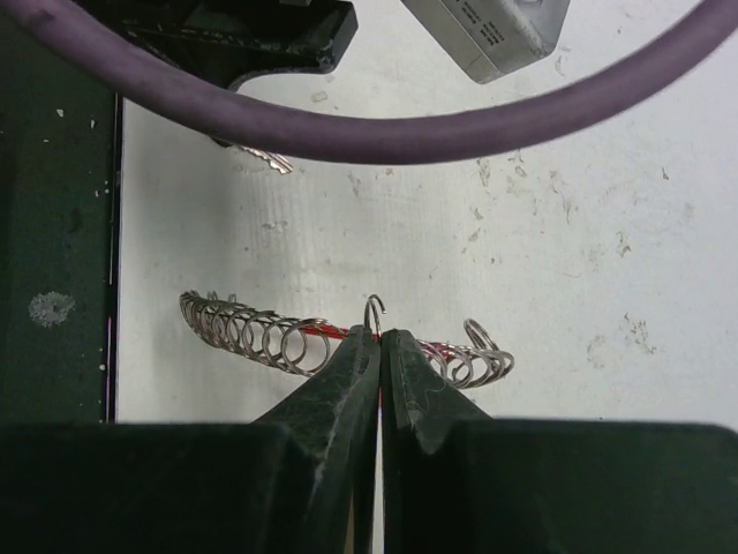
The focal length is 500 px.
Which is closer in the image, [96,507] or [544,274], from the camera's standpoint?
[96,507]

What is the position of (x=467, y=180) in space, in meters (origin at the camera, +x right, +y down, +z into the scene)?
(0.068, -0.066, 0.342)

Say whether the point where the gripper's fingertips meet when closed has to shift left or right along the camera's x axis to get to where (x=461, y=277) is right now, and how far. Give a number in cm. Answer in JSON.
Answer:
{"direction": "right", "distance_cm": 5.7}

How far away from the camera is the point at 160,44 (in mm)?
169

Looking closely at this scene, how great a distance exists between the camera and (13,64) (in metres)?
0.252

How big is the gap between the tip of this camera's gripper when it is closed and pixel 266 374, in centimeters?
13.2

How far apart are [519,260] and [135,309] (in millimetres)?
239

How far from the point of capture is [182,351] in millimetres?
252

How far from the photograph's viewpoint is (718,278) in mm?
420

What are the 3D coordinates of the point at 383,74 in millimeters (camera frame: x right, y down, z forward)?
(10, -136, 336)

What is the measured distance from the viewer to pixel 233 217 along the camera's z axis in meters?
0.276

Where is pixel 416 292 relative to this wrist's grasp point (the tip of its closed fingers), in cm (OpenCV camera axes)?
(2.6, -0.8, 15.8)

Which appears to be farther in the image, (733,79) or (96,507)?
(733,79)

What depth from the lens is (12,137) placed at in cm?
24.5

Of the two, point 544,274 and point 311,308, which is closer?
point 311,308

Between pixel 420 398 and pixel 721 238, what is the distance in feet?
1.535

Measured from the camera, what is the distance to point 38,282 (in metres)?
0.236

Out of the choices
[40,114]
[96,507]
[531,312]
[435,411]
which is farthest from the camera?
[531,312]

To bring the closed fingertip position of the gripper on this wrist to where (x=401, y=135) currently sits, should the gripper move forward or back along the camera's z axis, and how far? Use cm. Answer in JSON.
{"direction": "back", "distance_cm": 7.4}

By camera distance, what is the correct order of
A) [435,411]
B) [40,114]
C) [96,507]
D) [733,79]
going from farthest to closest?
1. [733,79]
2. [40,114]
3. [435,411]
4. [96,507]

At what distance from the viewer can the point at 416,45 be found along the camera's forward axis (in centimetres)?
35.2

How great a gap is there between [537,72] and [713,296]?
0.791 ft

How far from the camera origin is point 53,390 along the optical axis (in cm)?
22.9

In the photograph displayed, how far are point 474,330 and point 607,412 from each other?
121 millimetres

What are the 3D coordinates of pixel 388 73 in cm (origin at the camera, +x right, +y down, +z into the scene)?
(1.3, -13.8, 33.8)

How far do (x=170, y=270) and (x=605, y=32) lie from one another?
0.422m

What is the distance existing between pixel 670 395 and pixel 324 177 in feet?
0.996
